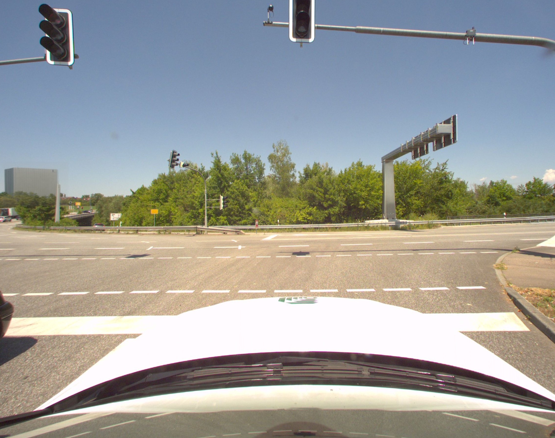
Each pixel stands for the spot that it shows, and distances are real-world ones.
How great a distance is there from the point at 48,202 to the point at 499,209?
117m

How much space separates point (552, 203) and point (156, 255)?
99041 millimetres

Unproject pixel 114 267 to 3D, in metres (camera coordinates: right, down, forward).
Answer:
(-4.73, 1.39, 7.43)

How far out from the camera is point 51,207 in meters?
46.0

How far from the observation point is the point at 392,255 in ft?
25.6

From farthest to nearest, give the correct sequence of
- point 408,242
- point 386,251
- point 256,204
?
point 256,204, point 408,242, point 386,251

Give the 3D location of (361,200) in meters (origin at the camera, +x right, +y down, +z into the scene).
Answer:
(9.45, -2.08, 25.94)

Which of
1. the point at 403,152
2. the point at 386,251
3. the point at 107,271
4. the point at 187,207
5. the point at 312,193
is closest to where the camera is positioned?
the point at 107,271

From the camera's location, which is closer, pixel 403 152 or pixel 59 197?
pixel 403 152

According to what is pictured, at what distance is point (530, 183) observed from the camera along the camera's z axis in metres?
73.0

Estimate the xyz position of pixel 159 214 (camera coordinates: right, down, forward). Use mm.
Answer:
(-17553, -768, 37292)

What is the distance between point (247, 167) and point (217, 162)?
5.87m

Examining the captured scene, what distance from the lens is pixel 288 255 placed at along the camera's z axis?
27.8 feet

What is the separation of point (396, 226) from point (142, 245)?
2258 centimetres

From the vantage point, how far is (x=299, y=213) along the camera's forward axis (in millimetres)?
27251

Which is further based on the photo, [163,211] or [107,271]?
[163,211]

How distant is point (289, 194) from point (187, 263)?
99.2ft

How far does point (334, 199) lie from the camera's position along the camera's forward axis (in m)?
25.9

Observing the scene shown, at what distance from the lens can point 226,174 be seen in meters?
31.5

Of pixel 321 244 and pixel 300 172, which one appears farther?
pixel 300 172

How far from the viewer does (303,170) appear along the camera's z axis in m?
31.8

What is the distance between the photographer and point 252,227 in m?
27.3

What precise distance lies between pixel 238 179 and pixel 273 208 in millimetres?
9168
